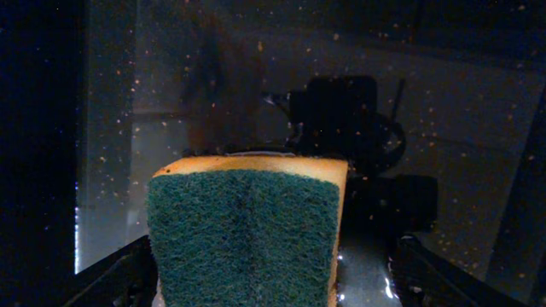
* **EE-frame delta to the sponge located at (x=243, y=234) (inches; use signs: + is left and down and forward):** +0.3, -0.7, -0.5
